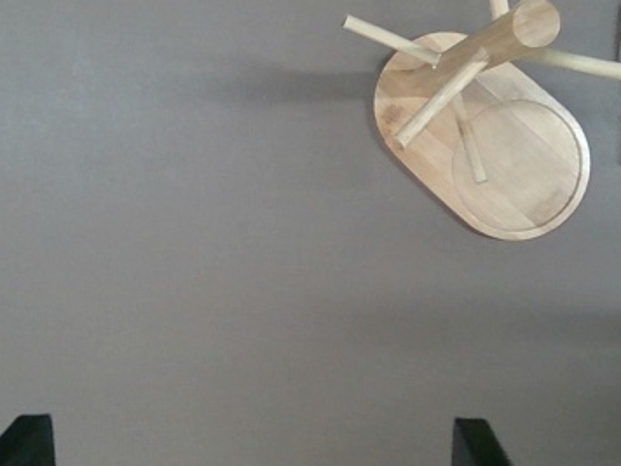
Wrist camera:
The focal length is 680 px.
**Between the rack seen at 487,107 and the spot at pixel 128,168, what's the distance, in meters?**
0.332m

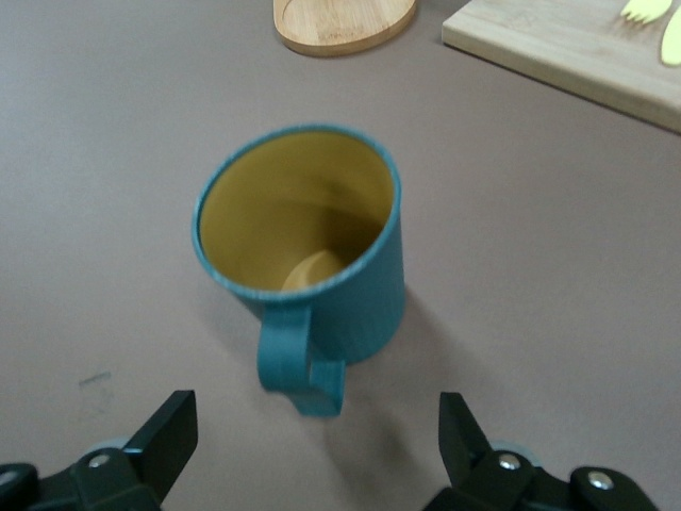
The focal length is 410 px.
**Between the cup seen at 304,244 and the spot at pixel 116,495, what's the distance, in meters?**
0.163m

